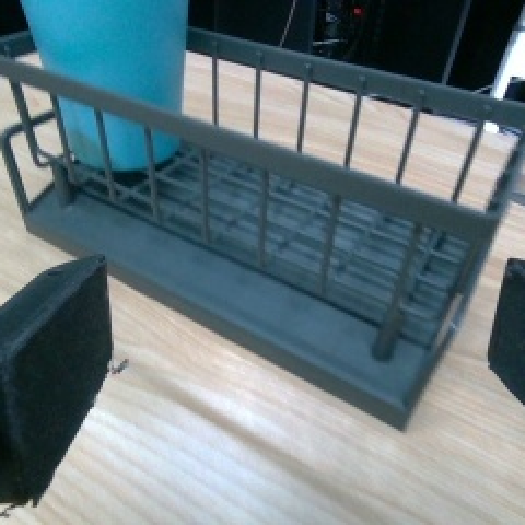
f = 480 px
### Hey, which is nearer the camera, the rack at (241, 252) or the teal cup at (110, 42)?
the teal cup

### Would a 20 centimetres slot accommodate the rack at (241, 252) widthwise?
yes

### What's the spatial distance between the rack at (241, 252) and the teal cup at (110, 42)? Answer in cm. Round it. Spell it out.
eleven centimetres

